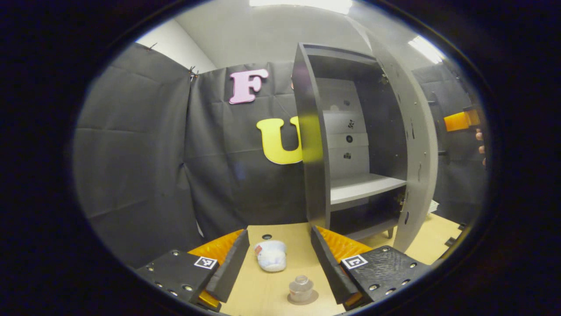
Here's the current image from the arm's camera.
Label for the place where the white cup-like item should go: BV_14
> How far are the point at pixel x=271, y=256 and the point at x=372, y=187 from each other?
47.7 cm.
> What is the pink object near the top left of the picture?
It is a pink letter F.
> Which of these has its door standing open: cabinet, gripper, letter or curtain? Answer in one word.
Cabinet
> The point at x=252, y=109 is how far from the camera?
83.6 cm.
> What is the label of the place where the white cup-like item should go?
The white cup-like item should go to the place labelled BV_14.
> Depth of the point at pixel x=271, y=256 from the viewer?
41.7 cm.
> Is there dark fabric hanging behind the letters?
Yes, dark fabric hangs behind the letters.
